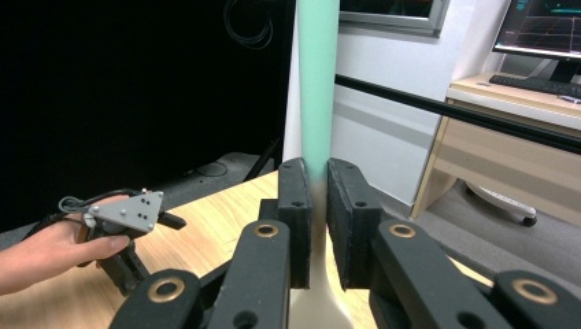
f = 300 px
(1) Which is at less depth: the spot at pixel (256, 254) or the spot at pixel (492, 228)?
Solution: Weighing the spot at pixel (256, 254) against the spot at pixel (492, 228) for camera distance, the nearer is the spot at pixel (256, 254).
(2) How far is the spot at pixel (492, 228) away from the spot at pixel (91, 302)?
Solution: The vector from the spot at pixel (492, 228) to the spot at pixel (91, 302) has a length of 1.771 metres.
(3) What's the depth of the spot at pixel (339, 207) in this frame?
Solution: In camera coordinates, the spot at pixel (339, 207) has a depth of 0.084 metres.
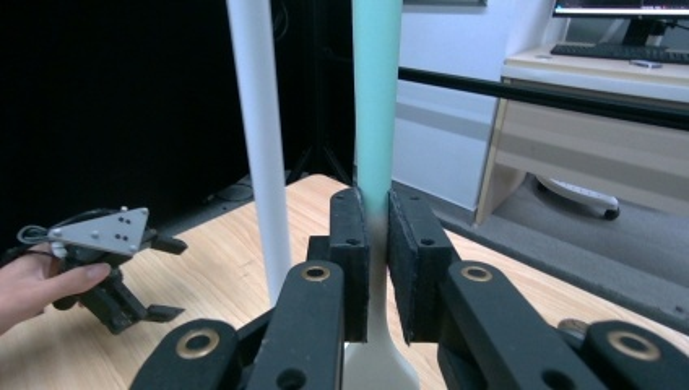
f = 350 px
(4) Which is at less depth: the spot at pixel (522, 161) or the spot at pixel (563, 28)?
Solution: Weighing the spot at pixel (522, 161) against the spot at pixel (563, 28) for camera distance, the nearer is the spot at pixel (522, 161).
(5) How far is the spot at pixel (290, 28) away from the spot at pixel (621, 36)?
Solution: The vector from the spot at pixel (290, 28) to the spot at pixel (621, 36) has a length of 1.470 metres.
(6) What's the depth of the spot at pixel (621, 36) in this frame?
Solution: In camera coordinates, the spot at pixel (621, 36) has a depth of 1.544 metres.
